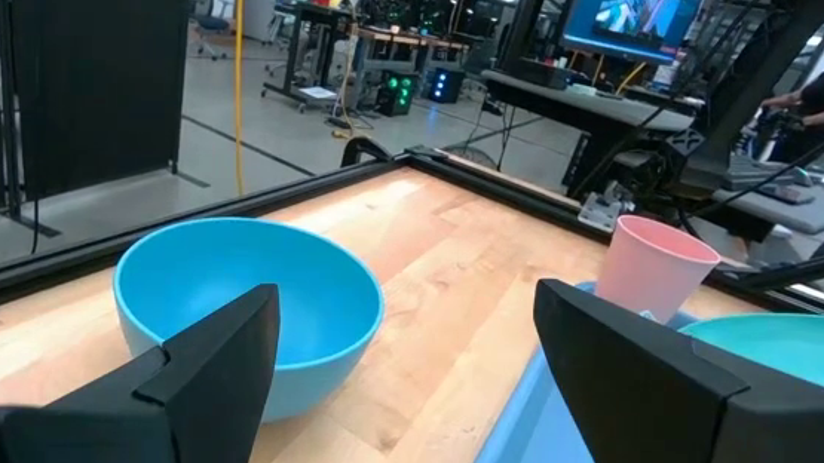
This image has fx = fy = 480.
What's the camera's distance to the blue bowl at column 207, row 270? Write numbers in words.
Thirty-four centimetres
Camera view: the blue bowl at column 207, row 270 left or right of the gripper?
Left
